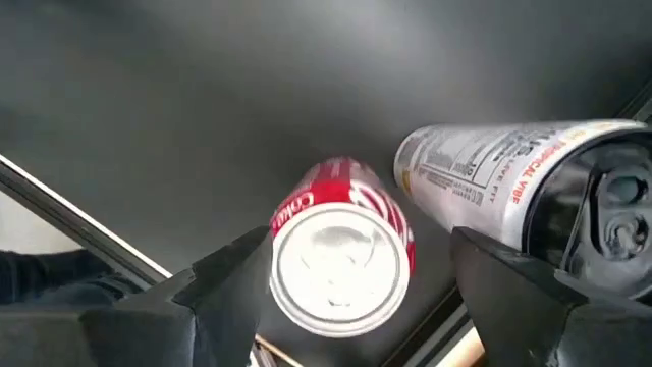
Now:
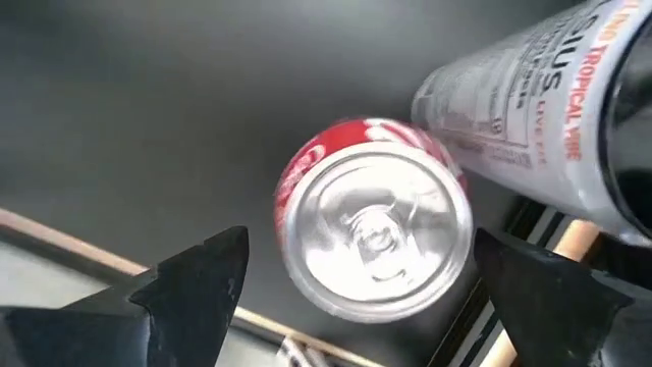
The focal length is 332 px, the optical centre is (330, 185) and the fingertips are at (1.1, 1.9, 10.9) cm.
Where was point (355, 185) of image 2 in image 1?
[330, 230]
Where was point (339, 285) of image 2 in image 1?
[304, 301]
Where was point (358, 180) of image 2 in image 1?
[334, 227]
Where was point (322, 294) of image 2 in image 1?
[290, 304]
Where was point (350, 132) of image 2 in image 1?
[336, 189]
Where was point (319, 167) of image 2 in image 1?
[306, 213]
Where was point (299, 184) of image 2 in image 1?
[289, 221]
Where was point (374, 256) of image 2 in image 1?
[334, 286]
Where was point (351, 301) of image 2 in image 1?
[310, 315]
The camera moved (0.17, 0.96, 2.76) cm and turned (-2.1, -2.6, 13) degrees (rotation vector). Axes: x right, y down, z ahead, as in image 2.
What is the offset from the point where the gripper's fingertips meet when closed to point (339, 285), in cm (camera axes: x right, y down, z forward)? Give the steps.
Match in image 1: (304, 301)
Lens distortion: small
Corrected for the turn = (304, 301) rotated by (2.1, 2.6, -13) degrees = (344, 289)
Disparity in x = 344 − 339 = 5 px, too small to triangulate
Depth by eye ≈ 10.1 cm
Right of the camera = (x − centre x) × depth ÷ focal length = (339 − 330) × 10.1 ÷ 332 = 0.3 cm
Down from the camera = (y − centre y) × depth ÷ focal length = (285 − 185) × 10.1 ÷ 332 = 3.0 cm
Offset = (right, down, depth) − fingertips = (0.3, 3.0, 10.1) − (1.1, 1.9, 10.9) = (-0.8, 1.1, -0.8) cm
Between the fingers? yes
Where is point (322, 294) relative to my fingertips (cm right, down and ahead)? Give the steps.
Match in image 1: (290, 304)
Lens distortion: small
Corrected for the turn = (290, 304) rotated by (2.1, 2.6, -13) degrees = (331, 294)
Disparity in x = 331 − 322 = 9 px, too small to triangulate
Depth by eye ≈ 10.1 cm
Right of the camera = (x − centre x) × depth ÷ focal length = (322 − 330) × 10.1 ÷ 332 = -0.2 cm
Down from the camera = (y − centre y) × depth ÷ focal length = (294 − 185) × 10.1 ÷ 332 = 3.3 cm
Offset = (right, down, depth) − fingertips = (-0.2, 3.3, 10.1) − (1.1, 1.9, 10.9) = (-1.3, 1.4, -0.8) cm
Between the fingers? maybe
